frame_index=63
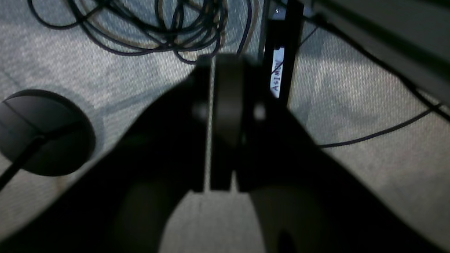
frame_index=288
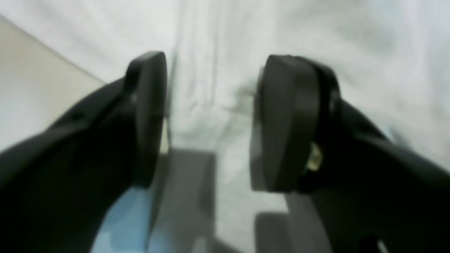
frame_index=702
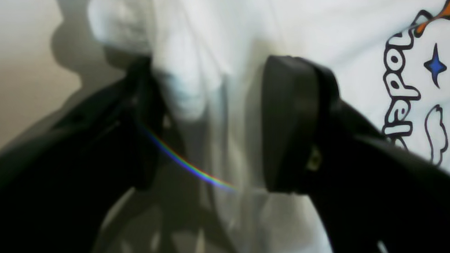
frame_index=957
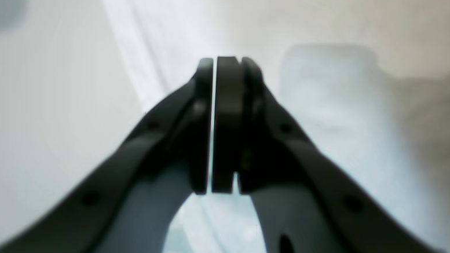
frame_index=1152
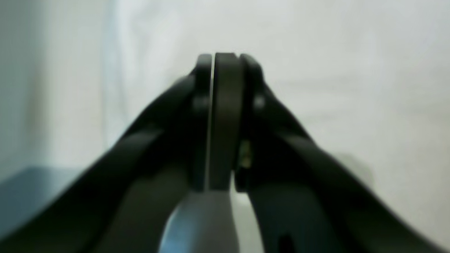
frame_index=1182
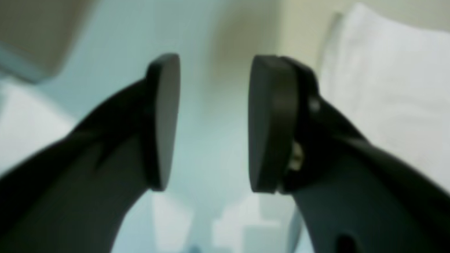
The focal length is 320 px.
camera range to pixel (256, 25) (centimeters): 24.0
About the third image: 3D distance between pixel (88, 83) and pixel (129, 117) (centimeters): 3.8
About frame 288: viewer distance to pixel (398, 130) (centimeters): 13.7
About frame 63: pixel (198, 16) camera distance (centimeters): 84.1
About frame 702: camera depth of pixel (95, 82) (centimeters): 11.4
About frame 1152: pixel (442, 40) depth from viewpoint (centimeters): 15.7
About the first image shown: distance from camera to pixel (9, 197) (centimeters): 118.6
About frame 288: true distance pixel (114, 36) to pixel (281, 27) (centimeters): 7.7
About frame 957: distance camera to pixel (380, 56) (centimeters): 15.3
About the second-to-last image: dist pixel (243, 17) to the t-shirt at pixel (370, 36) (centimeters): 6.5
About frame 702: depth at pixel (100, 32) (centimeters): 11.1
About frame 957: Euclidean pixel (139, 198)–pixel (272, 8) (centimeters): 12.7
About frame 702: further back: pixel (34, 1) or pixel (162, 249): pixel (162, 249)
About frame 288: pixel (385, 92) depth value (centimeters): 13.8
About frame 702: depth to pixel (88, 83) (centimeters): 11.5
